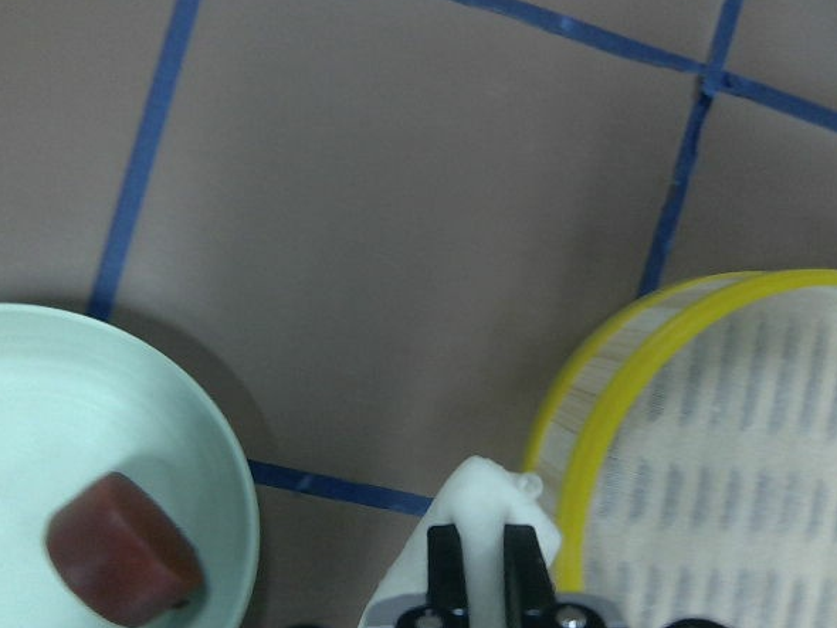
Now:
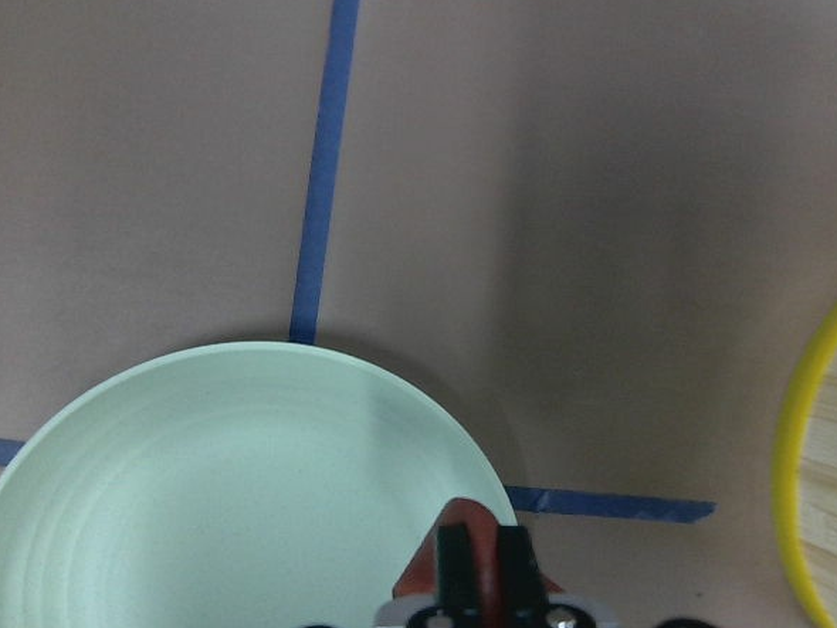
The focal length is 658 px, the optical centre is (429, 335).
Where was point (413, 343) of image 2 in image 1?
[204, 324]
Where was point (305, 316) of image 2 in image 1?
[106, 290]
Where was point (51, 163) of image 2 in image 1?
out of view
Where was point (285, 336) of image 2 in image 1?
[82, 305]
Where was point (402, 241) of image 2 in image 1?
[201, 230]
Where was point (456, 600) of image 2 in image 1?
on the gripper
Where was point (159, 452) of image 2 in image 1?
out of view
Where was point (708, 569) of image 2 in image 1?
hidden
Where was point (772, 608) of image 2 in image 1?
hidden
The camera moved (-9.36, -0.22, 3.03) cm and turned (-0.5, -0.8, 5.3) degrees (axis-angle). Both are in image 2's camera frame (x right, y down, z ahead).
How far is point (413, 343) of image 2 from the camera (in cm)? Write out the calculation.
Same point in image 1: (204, 324)
Lens distortion: small
Corrected for the turn = (204, 324) rotated by (0.5, 0.8, -5.3) degrees = (214, 339)
Shift in x = 214 − 413 = -199 px
Pixels from centre = 214 − 429 = -215 px
Depth = (focal length × move right − pixels from centre × move ahead) ÷ shift = (658 × (-9.36) − (-215) × 3.03) ÷ (-199) = (-6158.88 − (-651.45)) ÷ (-199) = -5507.43 ÷ (-199) = 27.7 cm
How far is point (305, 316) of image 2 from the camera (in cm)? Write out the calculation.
Same point in image 1: (106, 290)
Lens distortion: small
Corrected for the turn = (106, 290) rotated by (0.5, 0.8, -5.3) degrees = (114, 314)
Shift in x = 114 − 305 = -191 px
Pixels from centre = 114 − 429 = -315 px
Depth = (focal length × move right − pixels from centre × move ahead) ÷ shift = (658 × (-9.36) − (-315) × 3.03) ÷ (-191) = (-6158.88 − (-954.45)) ÷ (-191) = -5204.43 ÷ (-191) = 27.2 cm
